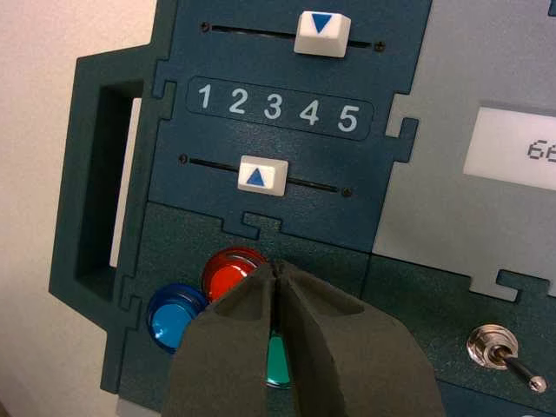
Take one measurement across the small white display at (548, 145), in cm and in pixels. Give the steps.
Actual size ≈ 2.5 cm
Endpoints: (541, 187), (553, 117)
Apparent size = sqrt((553 - 541)^2 + (187 - 117)^2) = 71 px
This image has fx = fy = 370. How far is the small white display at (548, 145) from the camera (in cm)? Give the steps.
Distance from the camera = focal length * actual size / apparent size = 370 * 2.5 / 71 = 13.0 cm
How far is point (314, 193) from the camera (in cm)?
14.9
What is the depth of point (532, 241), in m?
0.133
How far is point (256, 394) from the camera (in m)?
0.069
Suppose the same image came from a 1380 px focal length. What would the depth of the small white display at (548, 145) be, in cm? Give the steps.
Distance from the camera = focal length * actual size / apparent size = 1380 * 2.5 / 71 = 48.6 cm
